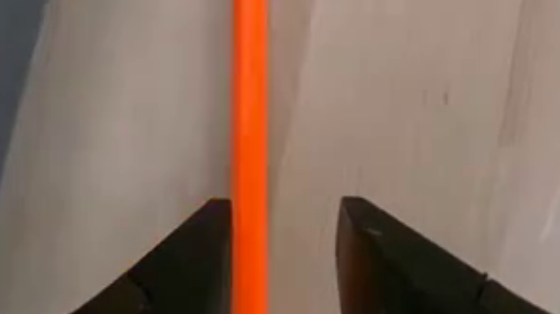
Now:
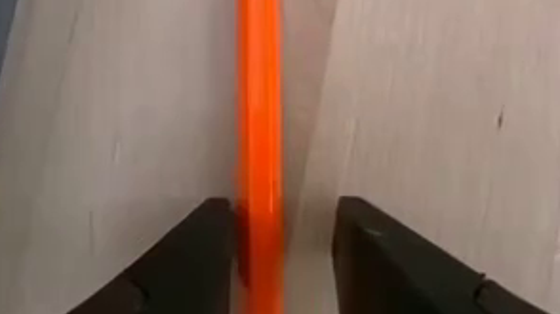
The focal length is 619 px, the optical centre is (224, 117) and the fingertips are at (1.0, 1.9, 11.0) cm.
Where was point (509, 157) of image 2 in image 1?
[452, 130]
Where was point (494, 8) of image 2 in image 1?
[439, 13]
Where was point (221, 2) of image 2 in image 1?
[219, 14]
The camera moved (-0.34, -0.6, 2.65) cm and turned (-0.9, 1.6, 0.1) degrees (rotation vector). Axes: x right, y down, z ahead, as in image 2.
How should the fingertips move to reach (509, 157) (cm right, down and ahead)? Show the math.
In image 1: (452, 130)
Lens distortion: small
With the camera's turn undone = (452, 130) rotated by (0.9, -1.6, -0.1) degrees = (433, 120)
Shift in x = 433 - 509 = -76 px
Pixels from centre = 433 - 224 = 209 px
Depth = (focal length * move right - pixels from centre * move ahead) / shift = (619 * (-0.34) - 209 * 2.65) / (-76) = (-210.46 - 553.85) / (-76) = -764.31 / (-76) = 10.1 cm
Right of the camera = (x - centre x) * depth / focal length = (509 - 224) * 10.1 / 619 = 4.7 cm
Down from the camera = (y - centre y) * depth / focal length = (157 - 117) * 10.1 / 619 = 0.7 cm
From the fingertips = (right, down, depth) - fingertips = (4.7, 0.7, 10.1) - (1.0, 1.9, 11.0) = (3.7, -1.2, -0.9) cm
Is that point where the fingertips would close? maybe
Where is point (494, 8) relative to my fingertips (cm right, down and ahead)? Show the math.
In image 1: (439, 13)
Lens distortion: small
With the camera's turn undone = (439, 13) rotated by (0.9, -1.6, -0.1) degrees = (420, 4)
Shift in x = 420 - 494 = -74 px
Pixels from centre = 420 - 224 = 196 px
Depth = (focal length * move right - pixels from centre * move ahead) / shift = (619 * (-0.34) - 196 * 2.65) / (-74) = (-210.46 - 519.4) / (-74) = -729.86 / (-74) = 9.9 cm
Right of the camera = (x - centre x) * depth / focal length = (494 - 224) * 9.9 / 619 = 4.3 cm
Down from the camera = (y - centre y) * depth / focal length = (8 - 117) * 9.9 / 619 = -1.7 cm
From the fingertips = (right, down, depth) - fingertips = (4.3, -1.7, 9.9) - (1.0, 1.9, 11.0) = (3.3, -3.6, -1.1) cm
Is that point where the fingertips would close? no
